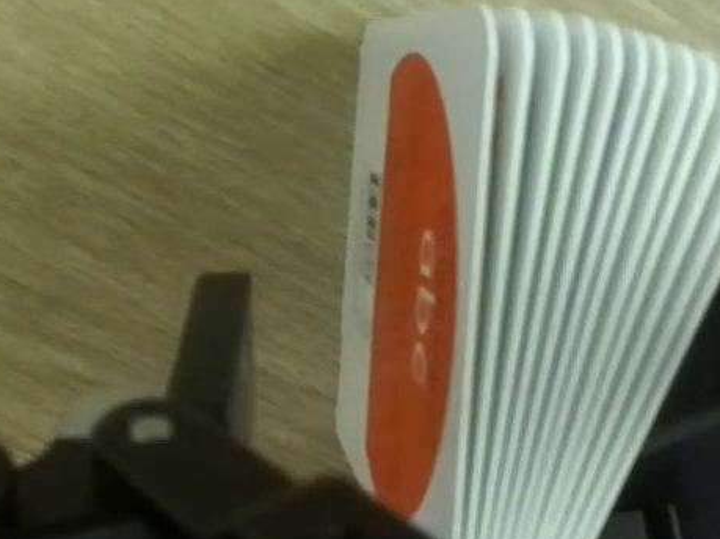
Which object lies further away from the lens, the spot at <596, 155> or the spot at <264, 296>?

The spot at <264, 296>

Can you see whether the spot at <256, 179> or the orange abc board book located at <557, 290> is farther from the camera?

The spot at <256, 179>

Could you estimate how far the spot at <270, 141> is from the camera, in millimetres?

245 mm

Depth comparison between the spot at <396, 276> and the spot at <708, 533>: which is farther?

The spot at <708, 533>

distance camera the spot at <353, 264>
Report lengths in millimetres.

234 mm

